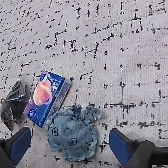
* **true length of the blue tissue pack at (48, 97) (inches):** 2.7
* **the blue tissue pack at (48, 97) range from camera (inches):** 8.8
* **the blue denim soft toy at (72, 133)–the blue tissue pack at (48, 97) distance (inches):** 2.4
